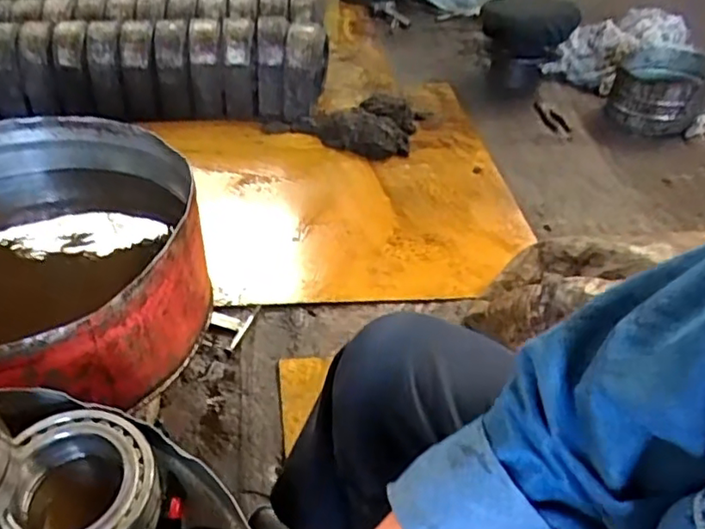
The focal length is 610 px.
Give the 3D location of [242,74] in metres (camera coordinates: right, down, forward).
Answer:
(-0.263, -0.436, 1.469)

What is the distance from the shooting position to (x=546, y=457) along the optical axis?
1.095ft

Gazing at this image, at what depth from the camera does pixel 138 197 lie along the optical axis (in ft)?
3.379

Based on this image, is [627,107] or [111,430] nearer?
[111,430]

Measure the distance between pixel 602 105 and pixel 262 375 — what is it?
0.932 m

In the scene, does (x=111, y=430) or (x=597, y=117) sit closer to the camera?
(x=111, y=430)

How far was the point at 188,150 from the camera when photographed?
1.424 meters

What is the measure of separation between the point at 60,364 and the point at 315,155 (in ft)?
2.802

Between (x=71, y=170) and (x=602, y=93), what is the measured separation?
115.8cm

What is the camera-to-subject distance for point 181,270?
2.623 ft

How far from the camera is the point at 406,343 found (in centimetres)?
52.0

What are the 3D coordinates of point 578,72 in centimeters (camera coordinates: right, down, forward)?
(47.9, -40.5, 147.8)

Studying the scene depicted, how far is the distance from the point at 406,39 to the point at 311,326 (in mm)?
779

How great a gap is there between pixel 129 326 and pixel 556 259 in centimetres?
75.5

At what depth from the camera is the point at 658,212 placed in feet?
4.299

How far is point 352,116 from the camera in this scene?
1.417 metres

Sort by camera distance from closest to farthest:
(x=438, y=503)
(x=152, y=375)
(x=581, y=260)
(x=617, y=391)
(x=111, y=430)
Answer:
(x=617, y=391) → (x=438, y=503) → (x=111, y=430) → (x=152, y=375) → (x=581, y=260)

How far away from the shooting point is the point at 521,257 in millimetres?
1154

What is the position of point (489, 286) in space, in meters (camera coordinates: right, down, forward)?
(0.243, 0.045, 1.163)

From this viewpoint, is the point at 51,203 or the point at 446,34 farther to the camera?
the point at 446,34

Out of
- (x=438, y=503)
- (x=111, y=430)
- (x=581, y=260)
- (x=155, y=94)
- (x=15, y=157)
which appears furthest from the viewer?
(x=155, y=94)

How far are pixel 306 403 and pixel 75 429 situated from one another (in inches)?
19.24

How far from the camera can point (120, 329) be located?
71.2cm
